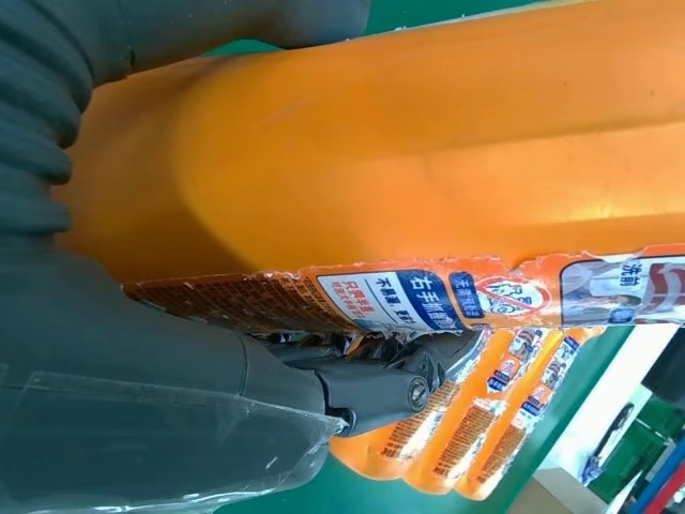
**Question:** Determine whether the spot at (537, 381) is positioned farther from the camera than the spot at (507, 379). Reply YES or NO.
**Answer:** YES.

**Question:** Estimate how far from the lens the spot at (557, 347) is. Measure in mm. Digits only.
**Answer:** 415

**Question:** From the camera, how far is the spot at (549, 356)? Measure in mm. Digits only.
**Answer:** 414

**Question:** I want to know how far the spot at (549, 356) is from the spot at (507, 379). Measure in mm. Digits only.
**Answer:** 96

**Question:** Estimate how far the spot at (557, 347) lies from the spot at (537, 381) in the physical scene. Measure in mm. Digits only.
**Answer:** 37

